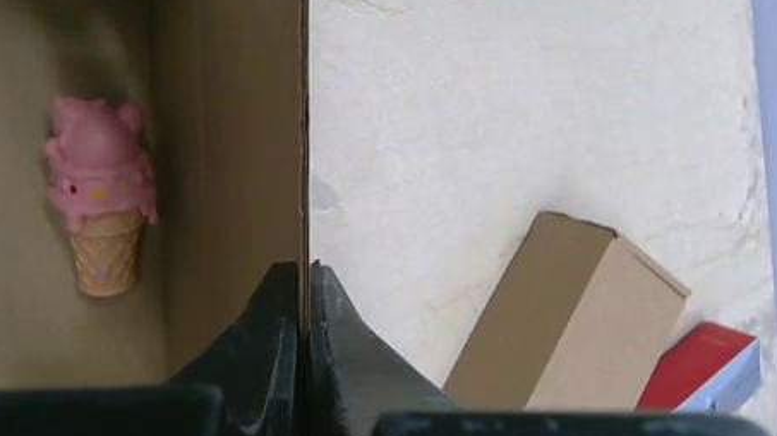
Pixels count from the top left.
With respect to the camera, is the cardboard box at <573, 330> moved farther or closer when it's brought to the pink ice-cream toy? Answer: Closer.
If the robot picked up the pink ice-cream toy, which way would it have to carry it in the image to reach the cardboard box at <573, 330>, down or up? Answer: Down.
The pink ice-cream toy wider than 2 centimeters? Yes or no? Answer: Yes.
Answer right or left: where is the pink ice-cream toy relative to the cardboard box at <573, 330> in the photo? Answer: Left.
